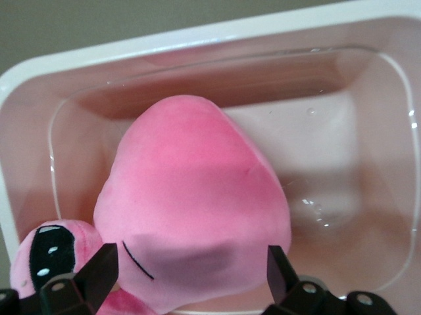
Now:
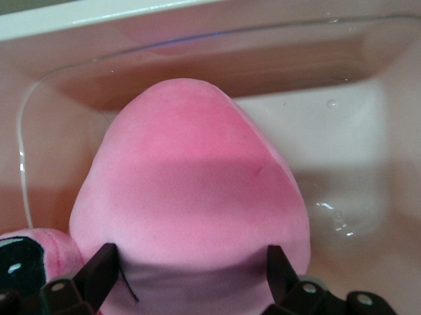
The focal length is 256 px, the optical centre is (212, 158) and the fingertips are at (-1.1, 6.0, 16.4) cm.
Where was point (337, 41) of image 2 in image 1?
[312, 60]
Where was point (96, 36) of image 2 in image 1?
[112, 67]
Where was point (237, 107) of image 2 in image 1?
[229, 119]
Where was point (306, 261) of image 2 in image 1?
[288, 246]
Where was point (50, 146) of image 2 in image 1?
[72, 150]
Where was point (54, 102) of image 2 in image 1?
[76, 114]
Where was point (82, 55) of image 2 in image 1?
[100, 79]
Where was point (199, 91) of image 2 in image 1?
[198, 107]
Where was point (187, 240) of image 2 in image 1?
[192, 227]
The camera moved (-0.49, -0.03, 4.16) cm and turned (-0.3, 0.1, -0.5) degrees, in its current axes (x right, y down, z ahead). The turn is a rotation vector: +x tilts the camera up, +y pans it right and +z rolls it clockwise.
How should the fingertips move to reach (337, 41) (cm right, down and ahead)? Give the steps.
Same point in image 1: (312, 60)
Lens distortion: small
With the camera's turn undone = (312, 60) rotated by (0.3, -0.1, 0.5) degrees = (313, 59)
Parallax in x = 313 - 337 = -24 px
Pixels from centre = 313 - 212 = 101 px
Depth = (focal length * move right - pixels from centre * move ahead) / parallax = (256 * (-0.49) - 101 * 4.16) / (-24) = (-125.44 - 420.16) / (-24) = -545.6 / (-24) = 22.7 cm
Right of the camera ~ 11.3 cm
Down from the camera ~ -10.6 cm
From the fingertips = (right, down, depth) - fingertips = (11.3, -10.6, 22.7) - (-1.1, 6.0, 16.4) = (12.4, -16.6, 6.3) cm
If I closed now, would that point be between the fingertips? no
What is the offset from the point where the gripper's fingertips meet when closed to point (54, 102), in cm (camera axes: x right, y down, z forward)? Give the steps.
Same point in image 1: (76, 114)
Lens distortion: small
With the camera's turn undone = (76, 114) rotated by (0.3, -0.1, 0.5) degrees = (76, 111)
Parallax in x = 76 - 54 = 22 px
Pixels from centre = 76 - 212 = -136 px
Depth = (focal length * move right - pixels from centre * move ahead) / parallax = (256 * (-0.49) - (-136) * 4.16) / 22 = (-125.44 - (-565.76)) / 22 = 440.32 / 22 = 20.0 cm
Right of the camera ~ -12.5 cm
Down from the camera ~ -4.5 cm
From the fingertips = (right, down, depth) - fingertips = (-12.5, -4.5, 20.0) - (-1.1, 6.0, 16.4) = (-11.4, -10.5, 3.6) cm
If I closed now, would that point be between the fingertips? no
